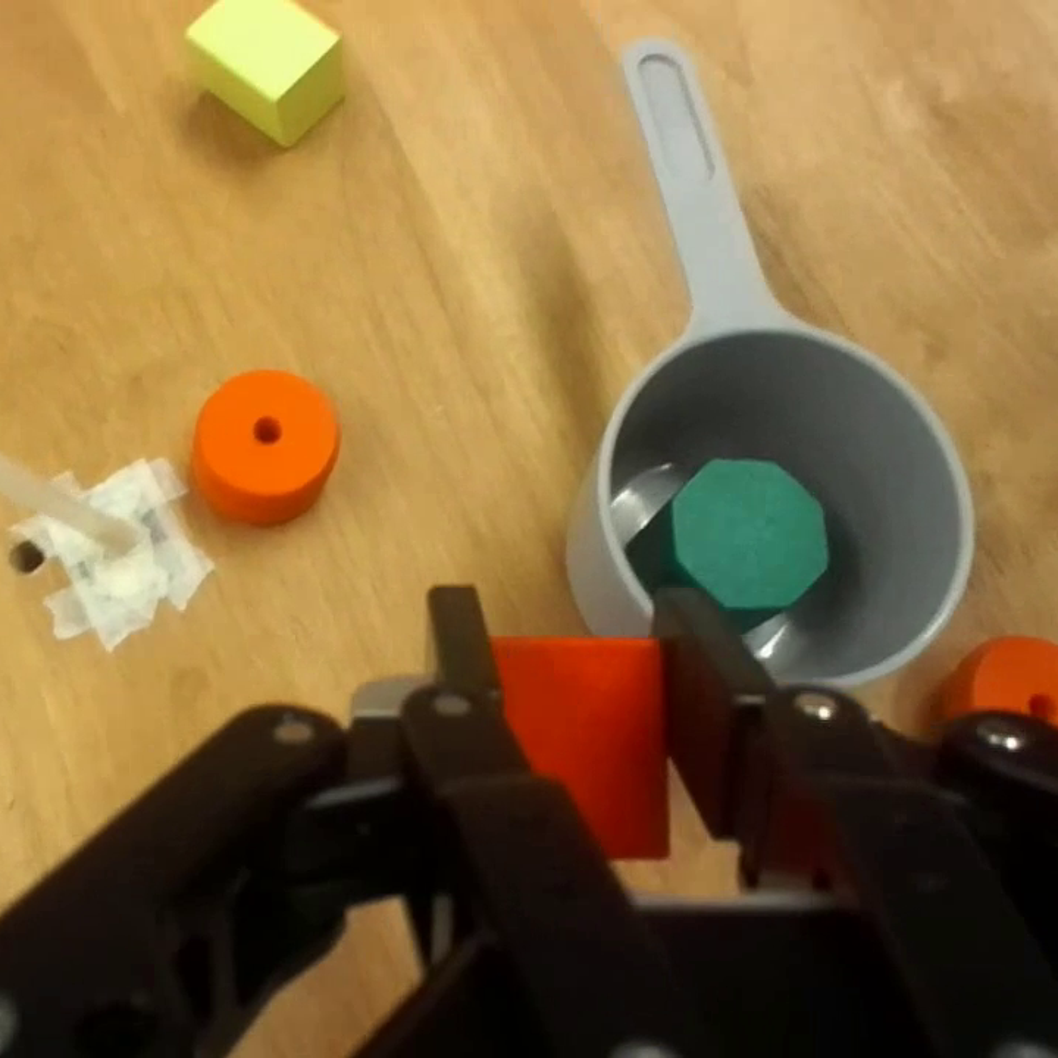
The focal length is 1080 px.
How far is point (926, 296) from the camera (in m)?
0.326
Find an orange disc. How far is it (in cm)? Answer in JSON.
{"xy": [265, 450], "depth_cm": 27.5}
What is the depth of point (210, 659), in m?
0.279
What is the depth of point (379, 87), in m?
0.333
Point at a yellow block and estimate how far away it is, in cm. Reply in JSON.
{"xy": [265, 49], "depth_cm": 30.0}
